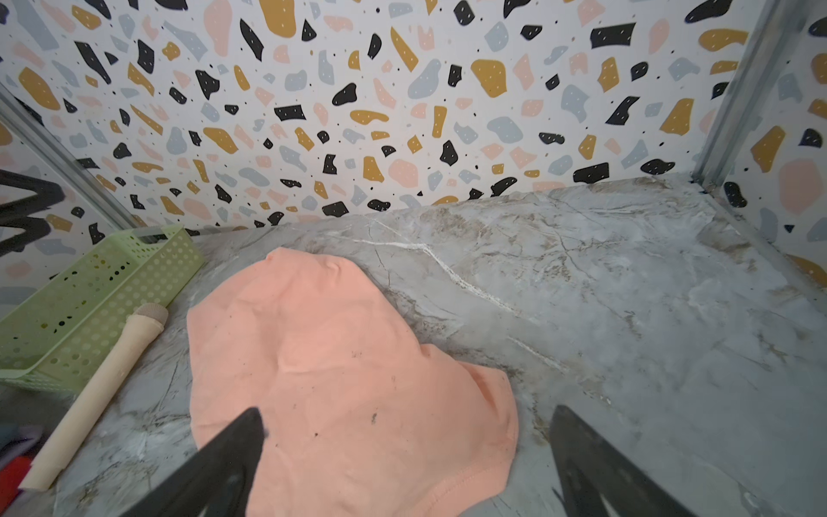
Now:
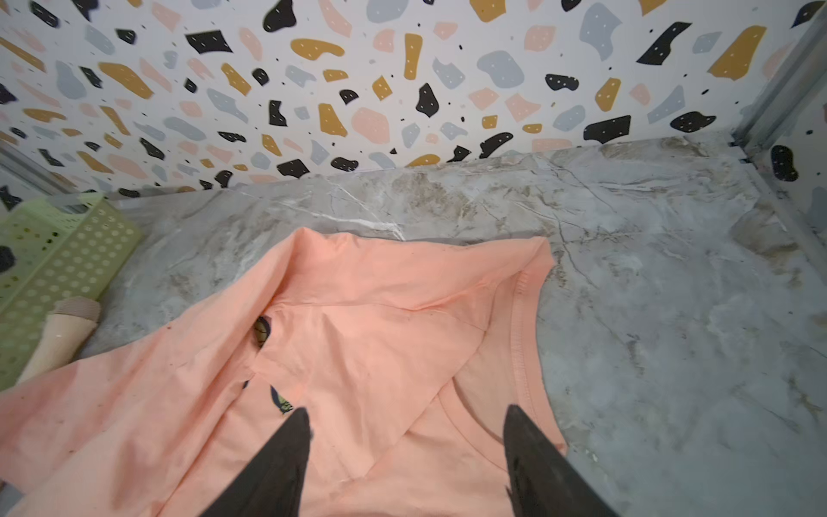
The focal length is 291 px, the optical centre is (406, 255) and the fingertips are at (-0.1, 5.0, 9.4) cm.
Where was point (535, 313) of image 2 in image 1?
[547, 300]
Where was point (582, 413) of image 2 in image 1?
[594, 369]
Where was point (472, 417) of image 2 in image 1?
[502, 378]
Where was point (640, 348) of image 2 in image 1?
[636, 320]
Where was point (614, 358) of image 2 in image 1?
[616, 328]
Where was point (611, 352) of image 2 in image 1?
[613, 324]
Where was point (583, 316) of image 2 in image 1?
[587, 300]
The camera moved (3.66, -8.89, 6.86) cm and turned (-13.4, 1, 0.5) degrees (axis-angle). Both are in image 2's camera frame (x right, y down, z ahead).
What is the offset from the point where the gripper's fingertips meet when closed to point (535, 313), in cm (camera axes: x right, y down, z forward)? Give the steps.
In image 1: (547, 300)
Lens distortion: small
Without the rotation = (547, 300) rotated by (13.4, -1, -0.5) degrees = (540, 230)
Parallax in y = 230 - 313 = -83 px
Pixels from centre = 230 - 255 = -25 px
Depth = (focal length * move down - pixels from centre * move ahead) / parallax = (291 * (-8.89) - (-25) * 6.86) / (-83) = (-2586.99 - (-171.5)) / (-83) = -2415.49 / (-83) = 29.1 cm
Right of the camera ~ 12.9 cm
Down from the camera ~ 5.4 cm
Offset = (right, down, depth) - fingertips = (12.9, 5.4, 29.1) - (-0.1, 5.0, 9.4) = (13.0, 0.4, 19.7) cm
Would the fingertips close on that exact spot? no
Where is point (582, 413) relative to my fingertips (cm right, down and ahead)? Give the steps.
In image 1: (594, 369)
Lens distortion: small
Without the rotation = (594, 369) rotated by (13.4, -1, -0.5) degrees = (577, 294)
Parallax in y = 294 - 413 = -119 px
Pixels from centre = 294 - 255 = 39 px
Depth = (focal length * move down - pixels from centre * move ahead) / parallax = (291 * (-8.89) - 39 * 6.86) / (-119) = (-2586.99 - 267.54) / (-119) = -2854.53 / (-119) = 24.0 cm
Right of the camera ~ 14.5 cm
Down from the camera ~ 12.2 cm
Offset = (right, down, depth) - fingertips = (14.5, 12.2, 24.0) - (-0.1, 5.0, 9.4) = (14.6, 7.2, 14.6) cm
Would the fingertips close on that exact spot? no
